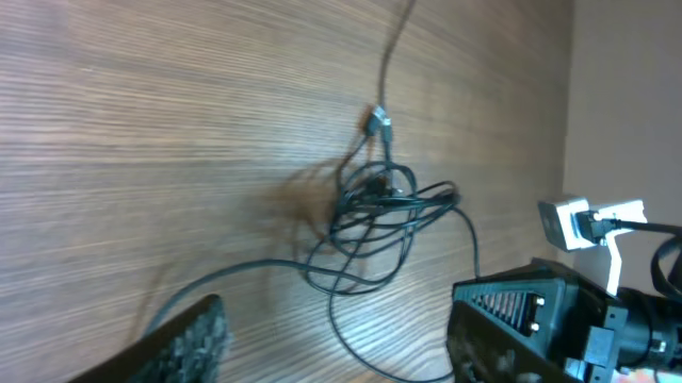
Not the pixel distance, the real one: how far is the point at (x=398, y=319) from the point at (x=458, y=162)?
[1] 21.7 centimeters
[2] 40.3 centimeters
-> 1
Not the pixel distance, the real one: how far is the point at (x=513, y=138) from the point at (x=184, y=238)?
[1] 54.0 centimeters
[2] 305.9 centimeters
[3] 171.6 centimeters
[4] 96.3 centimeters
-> 1
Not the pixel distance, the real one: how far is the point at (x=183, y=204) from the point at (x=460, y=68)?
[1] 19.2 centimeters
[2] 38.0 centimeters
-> 2
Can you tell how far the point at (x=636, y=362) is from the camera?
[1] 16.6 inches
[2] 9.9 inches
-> 2
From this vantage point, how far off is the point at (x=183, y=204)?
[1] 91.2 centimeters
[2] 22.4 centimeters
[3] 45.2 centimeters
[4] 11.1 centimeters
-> 2
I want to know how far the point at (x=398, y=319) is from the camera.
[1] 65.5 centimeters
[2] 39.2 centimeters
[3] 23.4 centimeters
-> 2
